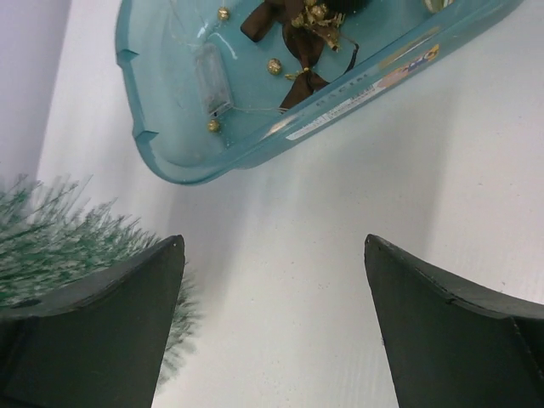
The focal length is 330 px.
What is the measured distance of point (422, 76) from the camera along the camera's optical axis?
0.857 ft

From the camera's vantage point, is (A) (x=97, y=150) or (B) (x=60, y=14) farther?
(B) (x=60, y=14)

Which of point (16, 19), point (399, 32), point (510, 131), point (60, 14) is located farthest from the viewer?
point (60, 14)

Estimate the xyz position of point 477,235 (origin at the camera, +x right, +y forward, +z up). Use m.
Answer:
(0.141, 0.230, -0.020)

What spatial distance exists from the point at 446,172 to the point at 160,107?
267 mm

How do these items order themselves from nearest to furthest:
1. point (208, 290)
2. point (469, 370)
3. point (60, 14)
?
point (469, 370), point (208, 290), point (60, 14)

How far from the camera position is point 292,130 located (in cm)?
23.4

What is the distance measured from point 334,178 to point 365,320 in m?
0.12

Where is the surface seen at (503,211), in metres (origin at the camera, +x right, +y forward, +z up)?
(0.155, 0.224, -0.003)

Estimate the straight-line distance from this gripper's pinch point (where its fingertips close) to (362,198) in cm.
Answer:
14.6

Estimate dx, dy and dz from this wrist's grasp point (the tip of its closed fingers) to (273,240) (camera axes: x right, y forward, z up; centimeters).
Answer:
(-0.1, 16.2, -1.6)

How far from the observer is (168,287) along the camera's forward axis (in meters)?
0.13

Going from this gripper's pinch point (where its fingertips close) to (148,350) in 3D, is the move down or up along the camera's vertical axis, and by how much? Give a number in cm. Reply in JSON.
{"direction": "down", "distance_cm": 3.0}

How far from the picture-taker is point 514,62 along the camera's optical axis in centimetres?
23.1

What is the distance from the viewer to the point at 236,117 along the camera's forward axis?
0.35 metres

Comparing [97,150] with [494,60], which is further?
[97,150]

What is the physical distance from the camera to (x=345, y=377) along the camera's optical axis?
26.4cm

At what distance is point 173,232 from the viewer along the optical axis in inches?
14.85

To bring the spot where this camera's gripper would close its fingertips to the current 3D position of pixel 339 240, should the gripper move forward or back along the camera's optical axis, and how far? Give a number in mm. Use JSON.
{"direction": "forward", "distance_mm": 131}

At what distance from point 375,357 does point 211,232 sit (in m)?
0.20

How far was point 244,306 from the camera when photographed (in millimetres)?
320

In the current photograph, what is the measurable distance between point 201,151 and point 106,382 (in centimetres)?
28.7

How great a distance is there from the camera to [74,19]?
0.55 meters

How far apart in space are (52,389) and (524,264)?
0.26m

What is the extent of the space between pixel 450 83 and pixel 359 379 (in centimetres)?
23.9

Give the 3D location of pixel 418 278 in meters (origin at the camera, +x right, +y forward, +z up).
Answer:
(0.041, 0.094, -0.021)

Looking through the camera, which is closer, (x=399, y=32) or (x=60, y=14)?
(x=399, y=32)
